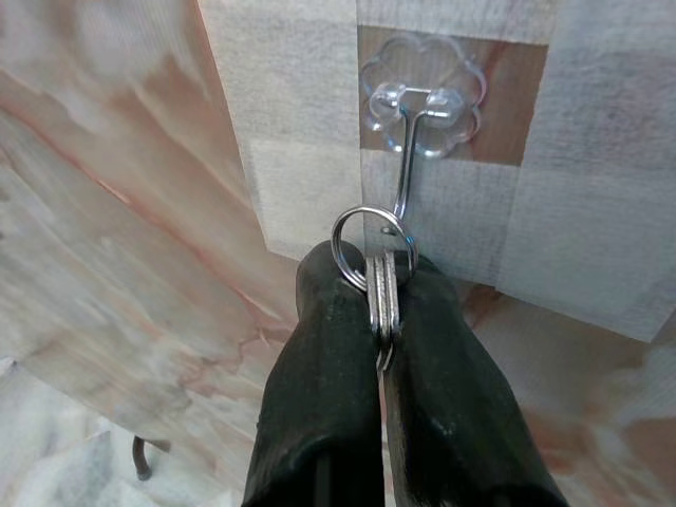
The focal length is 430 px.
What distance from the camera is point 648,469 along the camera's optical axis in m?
0.128

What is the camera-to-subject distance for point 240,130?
4.04 inches

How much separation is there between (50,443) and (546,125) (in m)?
0.973

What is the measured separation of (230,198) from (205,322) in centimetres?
9.9

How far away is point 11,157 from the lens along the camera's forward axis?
0.561ft

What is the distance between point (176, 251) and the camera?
0.164 meters

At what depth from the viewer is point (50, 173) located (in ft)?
0.543

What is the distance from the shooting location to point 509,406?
0.066 m

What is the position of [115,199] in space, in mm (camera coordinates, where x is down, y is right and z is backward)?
(-19, -83, -157)

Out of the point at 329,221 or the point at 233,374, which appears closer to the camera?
the point at 329,221

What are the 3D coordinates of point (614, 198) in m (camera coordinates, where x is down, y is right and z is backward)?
(-0.009, 0.047, -0.073)

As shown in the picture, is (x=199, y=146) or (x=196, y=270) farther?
(x=196, y=270)

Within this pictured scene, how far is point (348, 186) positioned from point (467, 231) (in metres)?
0.028

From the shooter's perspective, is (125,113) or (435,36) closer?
(435,36)

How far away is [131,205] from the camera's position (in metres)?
0.155

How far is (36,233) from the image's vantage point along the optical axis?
221 millimetres

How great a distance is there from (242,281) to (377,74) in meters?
0.101
